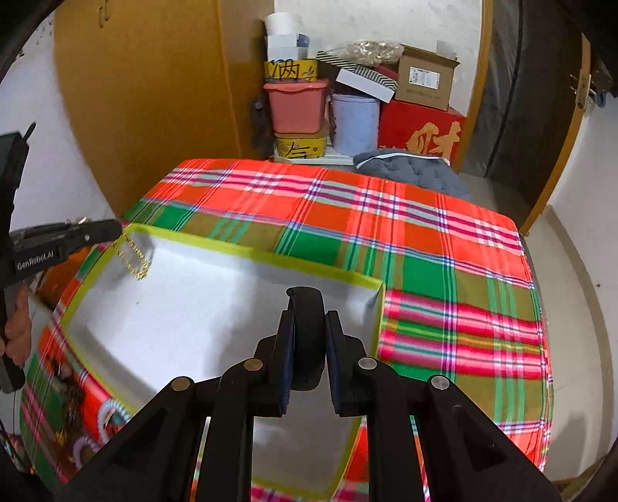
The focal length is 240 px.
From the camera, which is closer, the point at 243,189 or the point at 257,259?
the point at 257,259

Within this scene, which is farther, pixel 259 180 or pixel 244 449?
pixel 259 180

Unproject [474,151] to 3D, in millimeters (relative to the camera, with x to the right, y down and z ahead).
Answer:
(1130, -728, 1190)

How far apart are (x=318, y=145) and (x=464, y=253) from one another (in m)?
0.77

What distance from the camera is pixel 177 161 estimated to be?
68.2 centimetres

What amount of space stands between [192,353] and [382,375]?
6.07 inches

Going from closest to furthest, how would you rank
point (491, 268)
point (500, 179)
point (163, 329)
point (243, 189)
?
point (163, 329)
point (491, 268)
point (243, 189)
point (500, 179)

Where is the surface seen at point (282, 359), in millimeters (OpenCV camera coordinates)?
(-9, 35, 78)

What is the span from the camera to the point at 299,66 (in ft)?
2.05

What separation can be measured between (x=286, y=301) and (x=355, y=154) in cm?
86.7

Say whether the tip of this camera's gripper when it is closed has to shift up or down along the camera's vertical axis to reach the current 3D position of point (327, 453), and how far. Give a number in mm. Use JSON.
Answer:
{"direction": "down", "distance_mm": 91}

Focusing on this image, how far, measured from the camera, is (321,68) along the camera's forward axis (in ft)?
2.18

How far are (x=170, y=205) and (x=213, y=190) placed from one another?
0.217 feet

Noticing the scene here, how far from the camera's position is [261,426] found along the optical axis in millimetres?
130

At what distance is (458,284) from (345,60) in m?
0.85

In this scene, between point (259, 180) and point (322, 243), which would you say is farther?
point (259, 180)

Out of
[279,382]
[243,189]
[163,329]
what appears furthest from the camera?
[243,189]

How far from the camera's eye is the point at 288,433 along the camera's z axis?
0.418 ft

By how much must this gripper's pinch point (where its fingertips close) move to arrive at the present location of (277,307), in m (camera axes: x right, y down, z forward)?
(-0.026, 0.003, 0.060)

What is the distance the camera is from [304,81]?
674 millimetres

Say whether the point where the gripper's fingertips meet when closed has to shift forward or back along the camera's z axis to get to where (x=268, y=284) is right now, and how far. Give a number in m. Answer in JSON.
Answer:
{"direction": "forward", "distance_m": 0.074}

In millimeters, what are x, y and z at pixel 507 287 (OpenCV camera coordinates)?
(218, 30, 190)

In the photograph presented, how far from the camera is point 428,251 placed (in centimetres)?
22.5

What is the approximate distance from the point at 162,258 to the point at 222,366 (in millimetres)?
140

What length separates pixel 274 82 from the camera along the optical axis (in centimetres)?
67.9

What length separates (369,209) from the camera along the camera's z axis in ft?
0.87

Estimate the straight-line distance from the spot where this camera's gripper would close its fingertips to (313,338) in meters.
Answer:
0.02
